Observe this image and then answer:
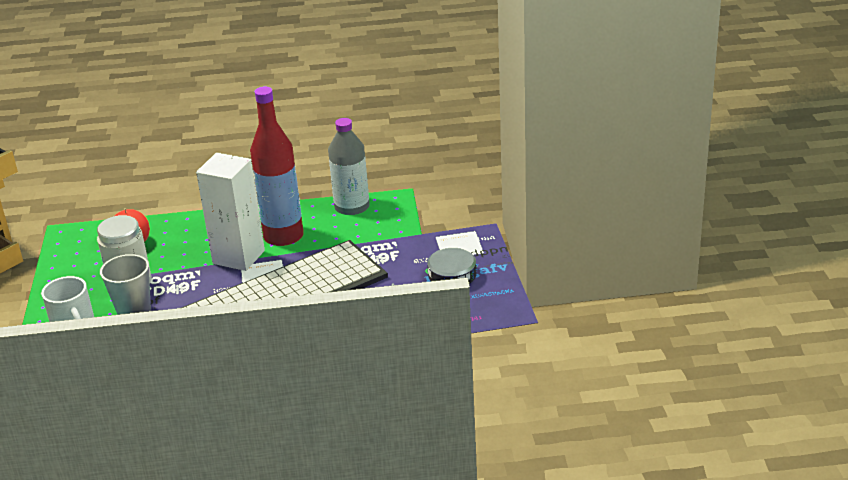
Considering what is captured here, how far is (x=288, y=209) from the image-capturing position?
7.557 feet

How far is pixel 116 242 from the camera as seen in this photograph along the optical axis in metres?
2.172

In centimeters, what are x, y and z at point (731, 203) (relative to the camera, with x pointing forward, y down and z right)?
(385.6, -11.1, 93.2)

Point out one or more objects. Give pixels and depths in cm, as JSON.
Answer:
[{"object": "bottle", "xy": [348, 170], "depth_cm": 235.9}, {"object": "cup", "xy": [128, 283], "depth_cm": 211.3}]

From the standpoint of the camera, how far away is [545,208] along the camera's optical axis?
130.01 inches

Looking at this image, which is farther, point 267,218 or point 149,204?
point 149,204

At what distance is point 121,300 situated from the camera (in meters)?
2.137

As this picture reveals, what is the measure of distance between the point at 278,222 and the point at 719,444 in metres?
1.295

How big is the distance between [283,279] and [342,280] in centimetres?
10.5

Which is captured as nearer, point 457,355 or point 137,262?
point 457,355

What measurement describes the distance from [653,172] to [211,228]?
141.6 cm

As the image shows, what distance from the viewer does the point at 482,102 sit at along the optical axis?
447.1 centimetres

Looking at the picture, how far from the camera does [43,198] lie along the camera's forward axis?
409.3cm

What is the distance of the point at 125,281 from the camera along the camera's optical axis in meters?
2.109

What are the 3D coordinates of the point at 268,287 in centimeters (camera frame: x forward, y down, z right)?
(220.7, 8.2, -27.0)

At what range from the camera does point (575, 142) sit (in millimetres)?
3201

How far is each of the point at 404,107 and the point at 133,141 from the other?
3.097 feet
